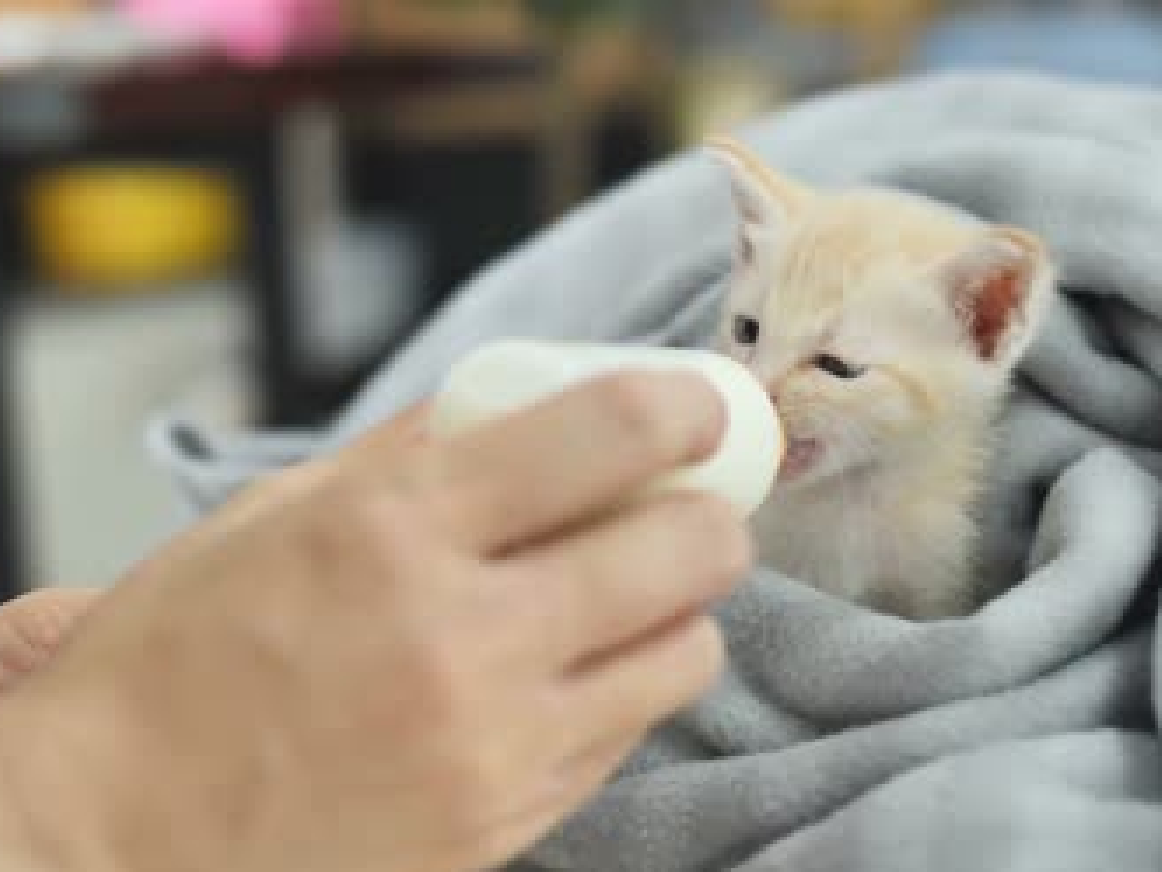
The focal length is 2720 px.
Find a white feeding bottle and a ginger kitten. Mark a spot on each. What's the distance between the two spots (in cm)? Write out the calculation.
White feeding bottle: at (586, 362), depth ≈ 66.9 cm
Ginger kitten: at (876, 376), depth ≈ 80.0 cm
Gap in the image plane ≈ 8.9 cm
Depth gap = 80.0 − 66.9 = 13.1 cm
Total distance = √(gap in the image plane² + depth gap²) = √(8.9² + 13.1²) = 15.8 cm
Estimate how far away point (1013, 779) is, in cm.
68.5
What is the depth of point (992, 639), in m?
0.721
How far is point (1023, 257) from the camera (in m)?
0.763
